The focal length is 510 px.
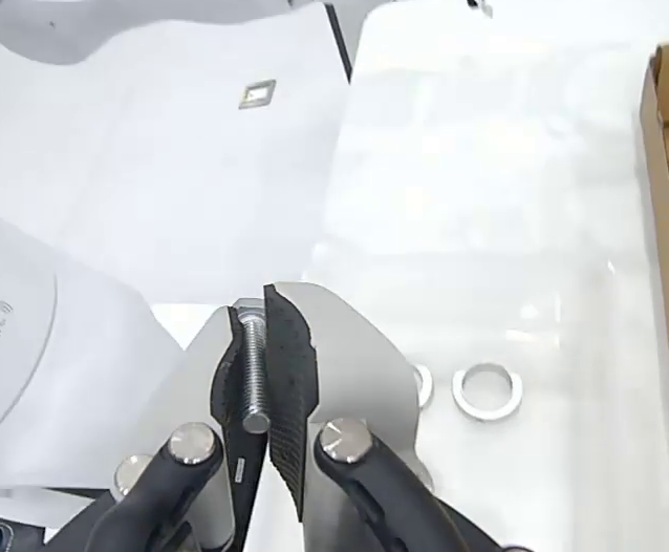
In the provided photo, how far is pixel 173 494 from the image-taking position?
74 millimetres

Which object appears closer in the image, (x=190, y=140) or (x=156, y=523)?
(x=156, y=523)

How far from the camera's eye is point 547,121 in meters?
0.501

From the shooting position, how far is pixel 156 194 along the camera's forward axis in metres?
1.749

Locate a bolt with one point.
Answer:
(251, 382)

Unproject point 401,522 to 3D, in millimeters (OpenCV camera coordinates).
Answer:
(9, 36, 72)

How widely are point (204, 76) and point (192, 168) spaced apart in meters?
0.486

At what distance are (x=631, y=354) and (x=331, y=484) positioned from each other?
36.1 centimetres

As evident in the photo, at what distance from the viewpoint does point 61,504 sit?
39.3 cm

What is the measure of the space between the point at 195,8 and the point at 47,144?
212.3cm

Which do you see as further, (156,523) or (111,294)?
(111,294)

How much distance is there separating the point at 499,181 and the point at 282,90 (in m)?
1.444

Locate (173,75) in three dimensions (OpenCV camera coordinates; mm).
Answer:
(-690, -827, 2095)

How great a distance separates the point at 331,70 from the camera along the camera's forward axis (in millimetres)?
1721

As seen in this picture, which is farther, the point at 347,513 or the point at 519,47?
the point at 519,47

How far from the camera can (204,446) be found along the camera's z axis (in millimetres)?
82

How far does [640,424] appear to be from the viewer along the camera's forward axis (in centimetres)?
34.4

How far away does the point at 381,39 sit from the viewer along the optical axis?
2.131 ft
